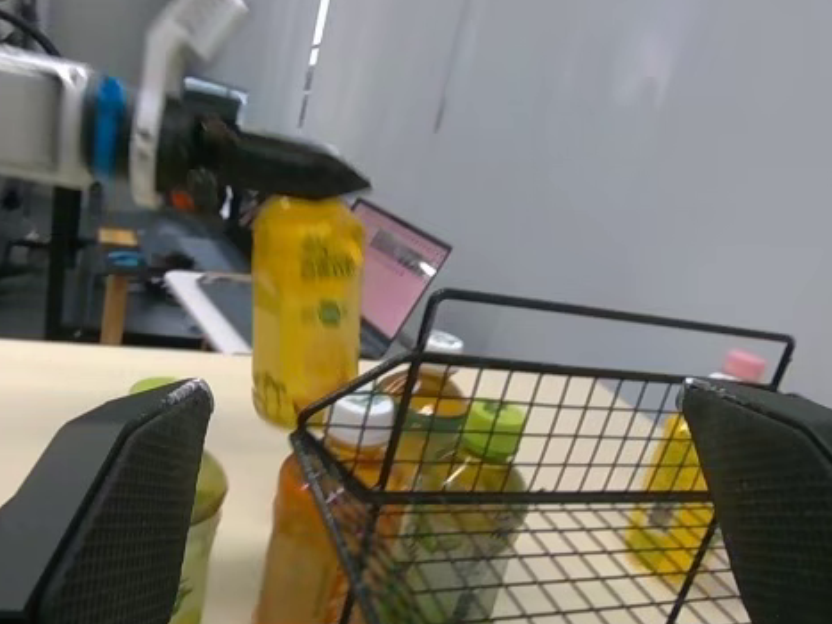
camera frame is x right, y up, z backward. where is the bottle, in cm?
(-4.0, 4.0, -32.4)
